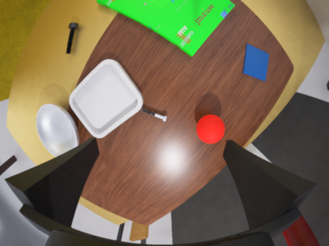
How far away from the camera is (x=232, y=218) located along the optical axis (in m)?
0.39

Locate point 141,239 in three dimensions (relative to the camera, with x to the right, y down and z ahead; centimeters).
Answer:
(-26.4, 131.2, 108.4)

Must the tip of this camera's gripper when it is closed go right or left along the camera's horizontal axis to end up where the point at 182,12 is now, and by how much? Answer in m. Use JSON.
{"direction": "right", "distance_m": 0.030}

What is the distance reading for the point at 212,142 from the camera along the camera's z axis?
0.20 m

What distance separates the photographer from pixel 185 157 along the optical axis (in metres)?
0.26

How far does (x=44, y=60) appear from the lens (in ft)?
0.59

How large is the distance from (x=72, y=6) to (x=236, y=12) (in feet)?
1.02

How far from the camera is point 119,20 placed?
16.5 cm

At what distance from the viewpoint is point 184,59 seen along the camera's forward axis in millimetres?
192

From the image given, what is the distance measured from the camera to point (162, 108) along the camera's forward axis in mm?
220

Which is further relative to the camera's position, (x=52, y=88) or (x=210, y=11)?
(x=52, y=88)

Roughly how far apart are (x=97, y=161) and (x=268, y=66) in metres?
0.41

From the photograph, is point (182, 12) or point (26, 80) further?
point (26, 80)

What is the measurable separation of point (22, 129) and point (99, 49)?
348 millimetres

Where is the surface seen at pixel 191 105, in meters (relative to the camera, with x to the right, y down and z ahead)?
(0.044, -0.030, 0.219)

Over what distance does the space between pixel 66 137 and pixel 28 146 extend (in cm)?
21.8

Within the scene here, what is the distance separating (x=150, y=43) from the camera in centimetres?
18.2

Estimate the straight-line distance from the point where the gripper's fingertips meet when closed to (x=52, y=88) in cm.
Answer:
26.8

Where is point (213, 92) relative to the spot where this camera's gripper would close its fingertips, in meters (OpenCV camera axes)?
(0.084, -0.071, 0.111)

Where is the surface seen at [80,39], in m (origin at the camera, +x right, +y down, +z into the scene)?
(-0.152, -0.151, 0.173)

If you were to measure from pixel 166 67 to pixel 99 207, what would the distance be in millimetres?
438

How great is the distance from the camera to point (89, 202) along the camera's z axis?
32.4 cm

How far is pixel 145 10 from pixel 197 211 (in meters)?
0.75
